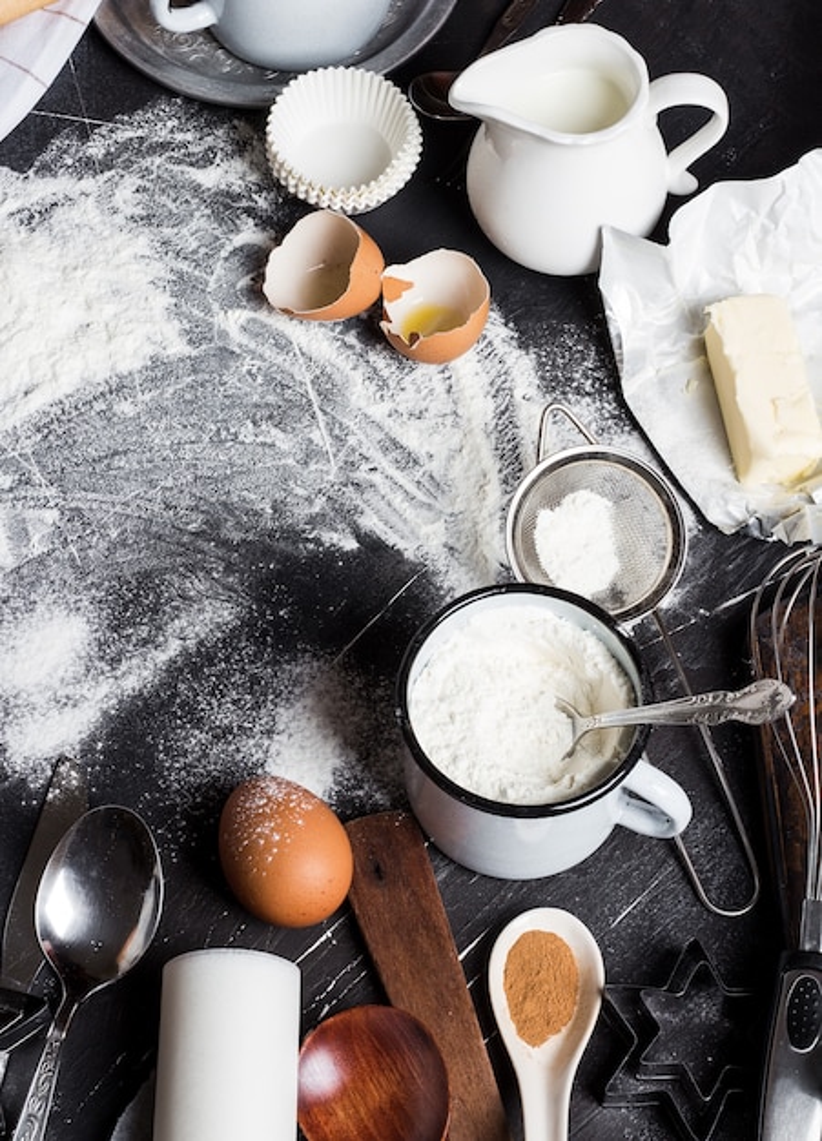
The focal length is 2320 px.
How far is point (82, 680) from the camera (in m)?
0.902
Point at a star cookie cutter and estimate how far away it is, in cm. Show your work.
Pixel: (680, 1045)
Endpoints: (680, 1134), (689, 941)
Span in the image = sqrt((689 - 680)^2 + (1134 - 941)^2) = 193 px
Physical span: about 7.1 cm
Distance = focal length * physical span / span in the image = 2320 * 7.1 / 193 = 85.3 cm
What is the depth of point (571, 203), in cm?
93.6
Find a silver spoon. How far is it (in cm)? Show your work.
Pixel: (689, 709)
Endpoints: (571, 724), (795, 698)
Span in the image = sqrt((795 - 571)^2 + (724 - 698)^2) = 226 px
Physical span: about 7.9 cm
Distance = focal length * physical span / span in the image = 2320 * 7.9 / 226 = 81.1 cm
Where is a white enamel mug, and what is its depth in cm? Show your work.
Pixel: (533, 824)
Endpoints: (449, 606), (584, 857)
Span in the image = sqrt((584 - 449)^2 + (857 - 606)^2) = 285 px
Physical span: about 10.3 cm
Distance = focal length * physical span / span in the image = 2320 * 10.3 / 285 = 83.8 cm
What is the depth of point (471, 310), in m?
0.953
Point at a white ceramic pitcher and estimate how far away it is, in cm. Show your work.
Pixel: (575, 144)
Endpoints: (472, 210), (702, 75)
Span in the image = sqrt((702 - 472)^2 + (210 - 75)^2) = 267 px
Physical span: about 10.8 cm
Distance = focal length * physical span / span in the image = 2320 * 10.8 / 267 = 93.8 cm
